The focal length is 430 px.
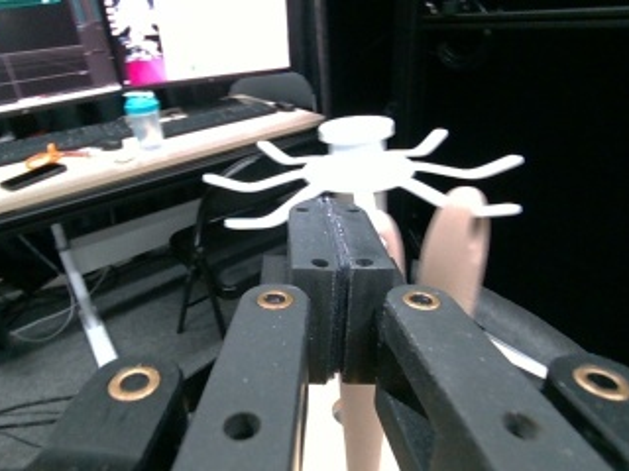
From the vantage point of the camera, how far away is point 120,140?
1.284 meters

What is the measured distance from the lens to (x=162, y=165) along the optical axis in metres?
1.150

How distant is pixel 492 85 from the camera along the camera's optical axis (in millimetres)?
1234

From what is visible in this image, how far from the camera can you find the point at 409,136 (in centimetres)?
141.7

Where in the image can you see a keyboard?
(122, 126)

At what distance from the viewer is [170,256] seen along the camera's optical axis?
213.2 centimetres

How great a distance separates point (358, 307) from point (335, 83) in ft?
4.073

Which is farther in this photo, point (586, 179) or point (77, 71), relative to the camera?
point (77, 71)

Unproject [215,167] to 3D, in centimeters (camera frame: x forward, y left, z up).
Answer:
(108.3, 25.5, 17.4)

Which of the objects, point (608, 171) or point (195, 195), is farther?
point (195, 195)

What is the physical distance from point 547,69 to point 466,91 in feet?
0.778

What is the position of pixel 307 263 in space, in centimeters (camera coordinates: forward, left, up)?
(8.9, 0.2, -0.6)

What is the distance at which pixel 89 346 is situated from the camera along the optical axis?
5.200ft

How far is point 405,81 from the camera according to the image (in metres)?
1.329

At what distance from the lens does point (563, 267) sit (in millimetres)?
1285

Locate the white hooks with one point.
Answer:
(360, 169)

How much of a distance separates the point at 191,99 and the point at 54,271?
0.971 m

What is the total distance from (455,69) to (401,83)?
158mm

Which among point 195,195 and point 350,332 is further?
point 195,195

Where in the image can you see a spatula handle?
[455, 244]
